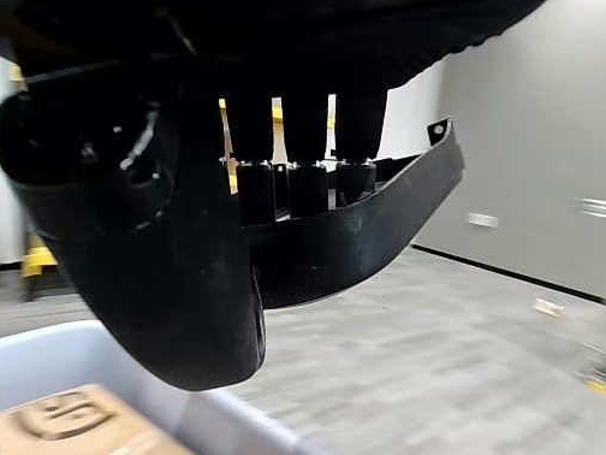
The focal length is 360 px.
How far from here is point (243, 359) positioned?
0.244 ft

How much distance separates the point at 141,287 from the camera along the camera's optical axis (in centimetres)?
5.9

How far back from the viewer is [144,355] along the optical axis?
6.5 centimetres

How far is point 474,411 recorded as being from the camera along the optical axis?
1.149 meters

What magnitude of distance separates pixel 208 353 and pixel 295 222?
33 mm

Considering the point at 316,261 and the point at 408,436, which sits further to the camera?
the point at 408,436

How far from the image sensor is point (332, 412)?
3.425ft

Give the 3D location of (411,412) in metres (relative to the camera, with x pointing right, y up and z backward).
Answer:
(0.318, -0.545, -1.096)

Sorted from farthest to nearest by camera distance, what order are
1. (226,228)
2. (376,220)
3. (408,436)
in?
(408,436) > (376,220) > (226,228)

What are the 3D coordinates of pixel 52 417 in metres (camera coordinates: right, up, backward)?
(-0.202, -0.153, -0.277)

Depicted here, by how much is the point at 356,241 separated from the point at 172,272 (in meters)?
0.045

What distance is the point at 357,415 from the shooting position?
1.050 metres

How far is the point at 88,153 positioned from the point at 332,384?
1224 mm

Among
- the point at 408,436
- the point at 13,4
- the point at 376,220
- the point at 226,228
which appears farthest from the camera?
the point at 408,436

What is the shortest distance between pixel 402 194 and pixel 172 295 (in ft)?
0.218

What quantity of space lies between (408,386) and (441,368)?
20.4cm

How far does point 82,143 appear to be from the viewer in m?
0.051

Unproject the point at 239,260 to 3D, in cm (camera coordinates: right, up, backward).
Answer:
(-1.2, -0.6, -6.8)

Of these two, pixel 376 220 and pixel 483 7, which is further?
pixel 376 220

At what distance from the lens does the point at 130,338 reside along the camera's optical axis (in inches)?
2.49

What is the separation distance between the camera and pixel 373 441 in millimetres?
975

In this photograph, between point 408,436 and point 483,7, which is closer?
point 483,7
